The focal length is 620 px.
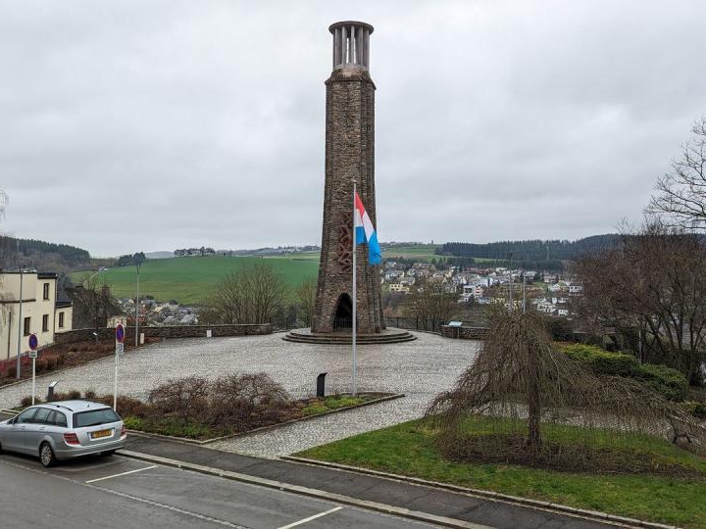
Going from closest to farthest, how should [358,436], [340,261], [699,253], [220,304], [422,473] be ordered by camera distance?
[422,473] < [358,436] < [699,253] < [340,261] < [220,304]

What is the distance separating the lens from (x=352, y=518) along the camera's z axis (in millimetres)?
10719

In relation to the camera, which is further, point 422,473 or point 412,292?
point 412,292

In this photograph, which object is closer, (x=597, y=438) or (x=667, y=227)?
(x=597, y=438)

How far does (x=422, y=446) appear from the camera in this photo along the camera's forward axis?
48.6ft

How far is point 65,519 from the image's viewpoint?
1053cm

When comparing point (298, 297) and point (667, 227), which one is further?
point (298, 297)

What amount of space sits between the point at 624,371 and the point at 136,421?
15.8 m

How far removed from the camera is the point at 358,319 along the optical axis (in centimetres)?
4294

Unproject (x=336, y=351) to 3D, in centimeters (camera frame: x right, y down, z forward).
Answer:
(-97, 517, 3703)

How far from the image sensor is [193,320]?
255 feet

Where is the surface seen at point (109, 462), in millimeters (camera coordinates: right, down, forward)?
(-5736, 4673, 14604)

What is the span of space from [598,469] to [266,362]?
21.3 metres

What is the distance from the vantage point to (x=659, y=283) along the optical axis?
25.7 meters

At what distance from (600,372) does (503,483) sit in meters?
10.8

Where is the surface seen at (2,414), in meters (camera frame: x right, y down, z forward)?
(-11.89, 5.10, 21.02)

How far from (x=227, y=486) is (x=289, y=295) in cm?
6475

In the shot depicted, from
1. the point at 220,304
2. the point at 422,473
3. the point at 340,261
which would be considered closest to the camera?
the point at 422,473

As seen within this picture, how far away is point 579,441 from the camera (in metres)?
13.7

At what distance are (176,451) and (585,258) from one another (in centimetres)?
2677

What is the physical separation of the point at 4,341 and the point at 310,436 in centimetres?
3478

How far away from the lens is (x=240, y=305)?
62117mm

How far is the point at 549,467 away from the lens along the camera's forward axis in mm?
12901
